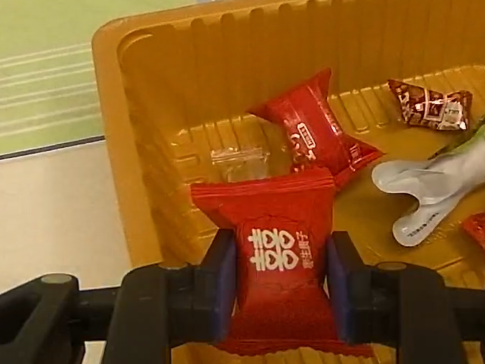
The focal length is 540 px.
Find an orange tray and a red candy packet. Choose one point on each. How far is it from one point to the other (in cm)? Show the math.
Orange tray: pixel (181, 77), depth ≈ 28.0 cm
Red candy packet: pixel (317, 138), depth ≈ 26.9 cm
Difference in the image plane ≈ 7.8 cm
Depth difference = 28.0 − 26.9 = 1.1 cm
Straight-line distance = √(difference in the image plane² + depth difference²) = √(7.8² + 1.1²) = 7.9 cm
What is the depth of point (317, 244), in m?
0.135
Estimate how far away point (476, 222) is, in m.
0.260
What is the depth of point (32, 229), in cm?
24.9
